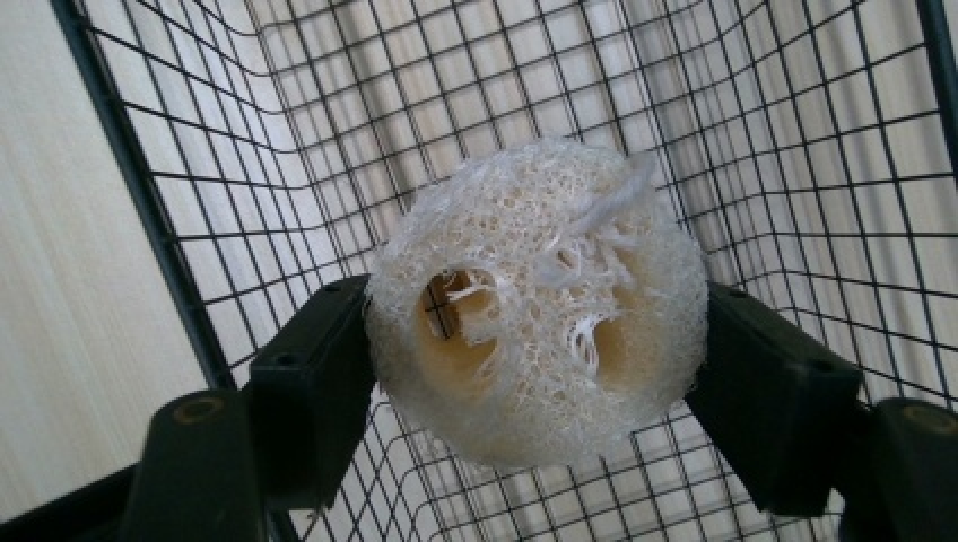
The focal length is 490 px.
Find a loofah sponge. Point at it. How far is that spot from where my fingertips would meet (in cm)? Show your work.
Where the fingertips would meet: pixel (517, 299), depth ≈ 11.2 cm
Loofah sponge: pixel (541, 294), depth ≈ 8.0 cm
Ahead = object depth - fingertip depth = 8.0 - 11.2 = -3.2 cm
Right of the fingertips ≈ 0.1 cm
Down from the fingertips ≈ -0.3 cm
Straight-line distance = sqrt(ahead^2 + right^2 + down^2) = sqrt((-3.2)^2 + 0.1^2 + (-0.3)^2) = 3.2 cm
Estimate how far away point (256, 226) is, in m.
0.169
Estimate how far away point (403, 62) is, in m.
0.162
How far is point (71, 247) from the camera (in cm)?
17.1
